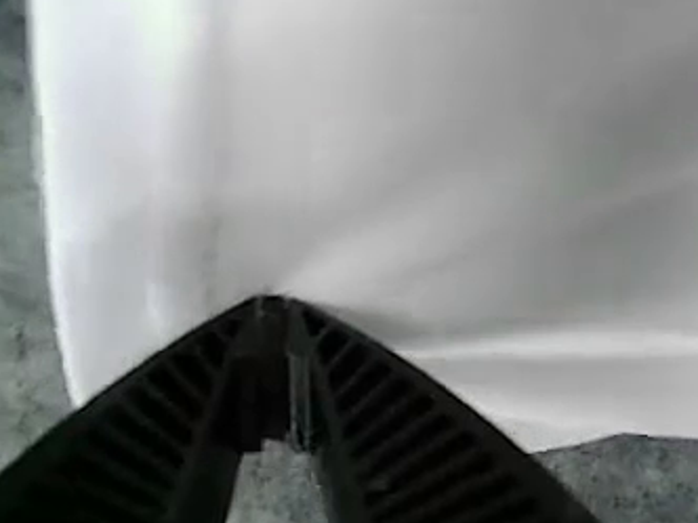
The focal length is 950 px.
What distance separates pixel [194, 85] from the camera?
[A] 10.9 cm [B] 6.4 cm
A
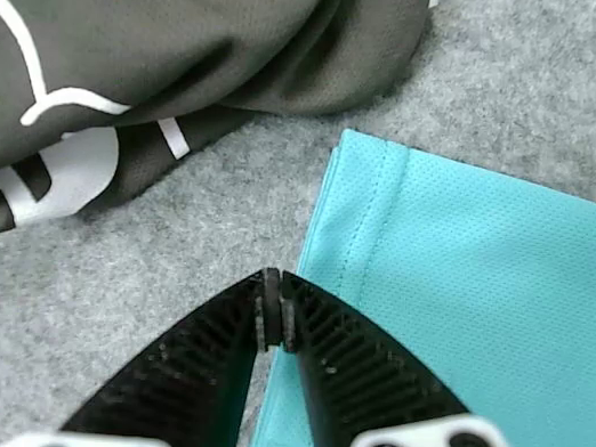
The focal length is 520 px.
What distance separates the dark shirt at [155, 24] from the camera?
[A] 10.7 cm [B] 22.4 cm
A
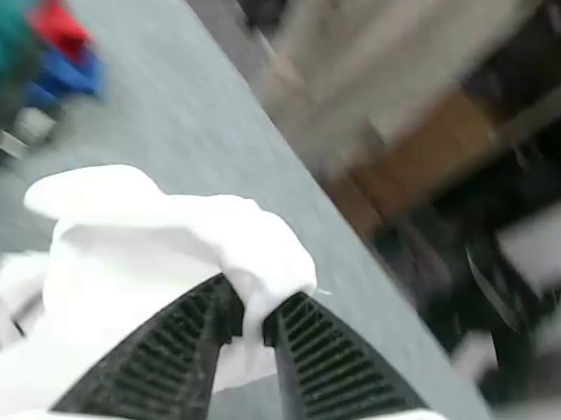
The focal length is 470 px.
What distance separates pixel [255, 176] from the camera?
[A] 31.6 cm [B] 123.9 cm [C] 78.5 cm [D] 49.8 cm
D
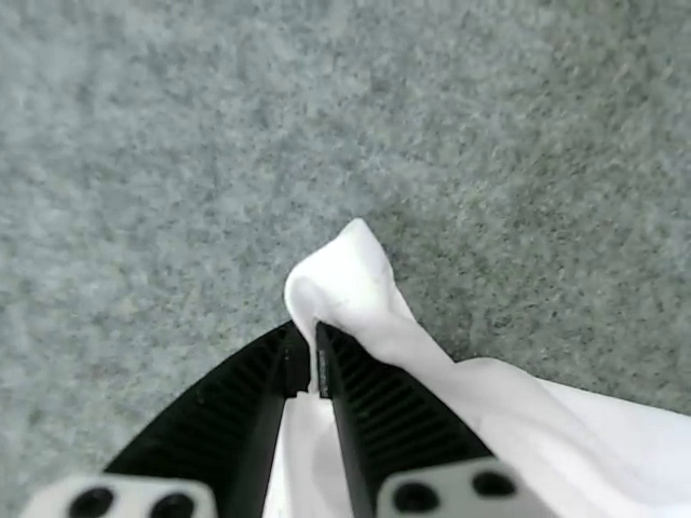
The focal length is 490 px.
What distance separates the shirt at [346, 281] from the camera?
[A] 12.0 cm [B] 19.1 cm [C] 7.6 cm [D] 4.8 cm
A
